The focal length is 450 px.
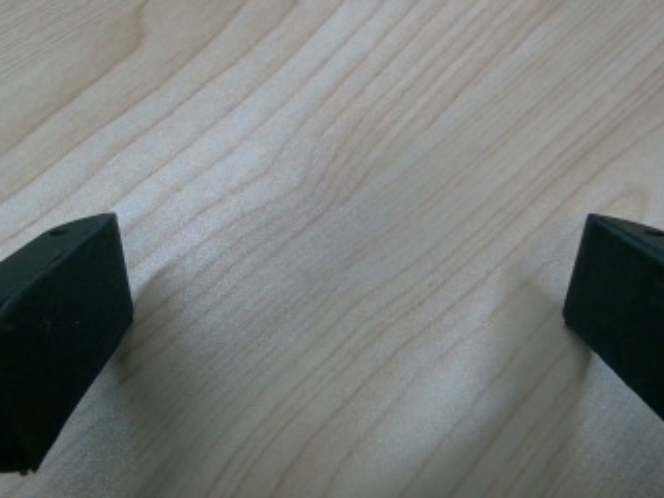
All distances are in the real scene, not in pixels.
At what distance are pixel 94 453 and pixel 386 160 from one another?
90 millimetres

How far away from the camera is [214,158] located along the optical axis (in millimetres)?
110

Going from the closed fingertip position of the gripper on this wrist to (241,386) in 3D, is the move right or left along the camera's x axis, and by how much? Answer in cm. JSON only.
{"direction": "left", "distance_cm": 2.0}

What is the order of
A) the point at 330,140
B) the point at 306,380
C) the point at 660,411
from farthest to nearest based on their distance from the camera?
1. the point at 330,140
2. the point at 306,380
3. the point at 660,411

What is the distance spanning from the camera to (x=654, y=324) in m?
0.069

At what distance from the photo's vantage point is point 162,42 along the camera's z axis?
0.398ft

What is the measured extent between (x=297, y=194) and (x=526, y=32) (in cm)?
8.1

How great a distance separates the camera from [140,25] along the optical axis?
0.123 metres

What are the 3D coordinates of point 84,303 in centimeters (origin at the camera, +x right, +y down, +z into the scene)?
(-4.0, 0.9, 7.1)

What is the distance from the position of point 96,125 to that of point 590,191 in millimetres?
123

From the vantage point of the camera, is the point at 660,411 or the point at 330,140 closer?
the point at 660,411

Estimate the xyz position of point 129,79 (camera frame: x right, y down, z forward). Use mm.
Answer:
(-53, -45, 117)

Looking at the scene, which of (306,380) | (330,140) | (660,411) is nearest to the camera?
(660,411)

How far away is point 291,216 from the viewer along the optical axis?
0.105 meters

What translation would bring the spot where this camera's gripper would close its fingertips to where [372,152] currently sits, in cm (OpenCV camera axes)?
(0.8, -1.9, 0.4)

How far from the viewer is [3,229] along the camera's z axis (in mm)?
102

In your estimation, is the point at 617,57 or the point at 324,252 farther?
the point at 617,57

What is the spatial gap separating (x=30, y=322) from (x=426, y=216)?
0.080 metres

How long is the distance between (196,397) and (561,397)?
2.95 inches

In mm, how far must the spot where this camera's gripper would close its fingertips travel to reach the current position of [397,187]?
17

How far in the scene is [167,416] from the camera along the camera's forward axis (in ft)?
0.293

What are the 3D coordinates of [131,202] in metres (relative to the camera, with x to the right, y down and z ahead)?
(-0.047, -0.011, 0.105)

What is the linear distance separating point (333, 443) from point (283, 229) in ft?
0.154

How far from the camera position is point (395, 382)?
9.3cm

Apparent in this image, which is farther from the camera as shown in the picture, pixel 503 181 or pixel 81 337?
pixel 503 181

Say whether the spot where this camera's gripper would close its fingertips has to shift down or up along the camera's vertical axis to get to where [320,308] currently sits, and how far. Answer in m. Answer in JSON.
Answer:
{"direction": "down", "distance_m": 0.017}

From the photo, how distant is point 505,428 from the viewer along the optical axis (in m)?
0.091
